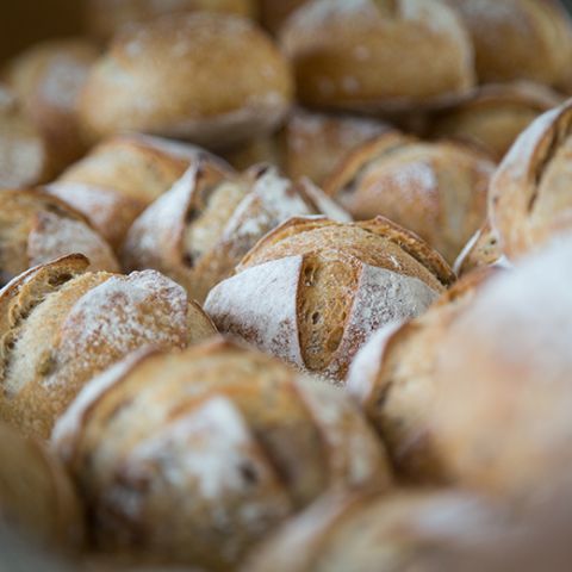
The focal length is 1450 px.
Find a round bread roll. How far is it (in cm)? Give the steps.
Location: (327, 290)
Edge pixels: (212, 316), (446, 263)
Size in pixels = √((446 - 212)² + (316 - 263)²) = 240 px
Real size ≈ 9.5 cm
Distance from the camera = focal length × real size / size in pixels = 1450 × 9.5 / 240 = 57.4 cm
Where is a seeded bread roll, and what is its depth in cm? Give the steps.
Location: (209, 452)
Edge pixels: (66, 464), (375, 440)
Size in pixels = √((375 - 66)² + (464 - 440)²) = 310 px
Real size ≈ 9.5 cm
Distance from the camera = focal length × real size / size in pixels = 1450 × 9.5 / 310 = 44.4 cm
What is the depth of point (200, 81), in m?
0.828
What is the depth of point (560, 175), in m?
0.541
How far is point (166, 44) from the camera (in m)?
0.855
